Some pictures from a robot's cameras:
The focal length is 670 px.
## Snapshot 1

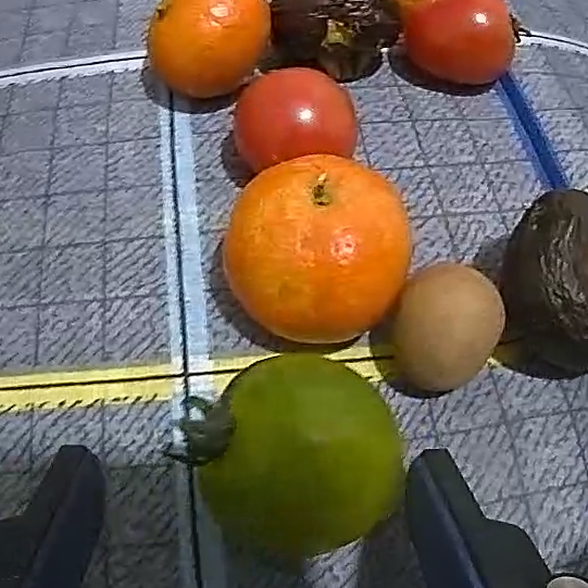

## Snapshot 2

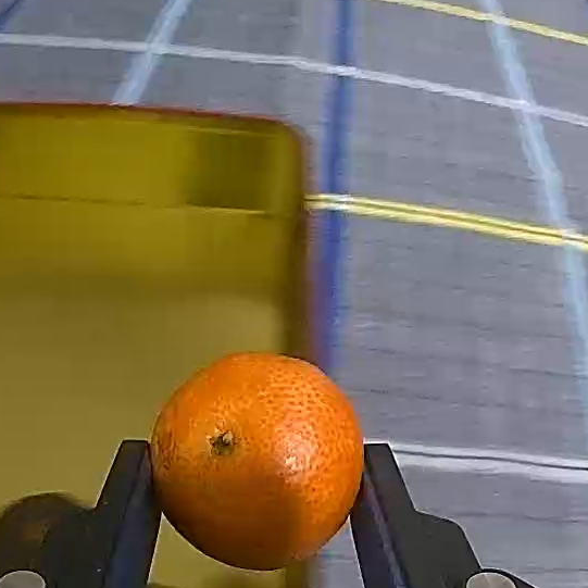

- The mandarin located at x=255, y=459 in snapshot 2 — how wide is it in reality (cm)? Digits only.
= 3.5
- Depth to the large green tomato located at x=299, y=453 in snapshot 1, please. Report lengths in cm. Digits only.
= 10.4
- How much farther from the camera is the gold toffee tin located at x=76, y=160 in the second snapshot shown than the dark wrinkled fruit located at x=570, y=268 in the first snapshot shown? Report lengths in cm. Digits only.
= 11.6
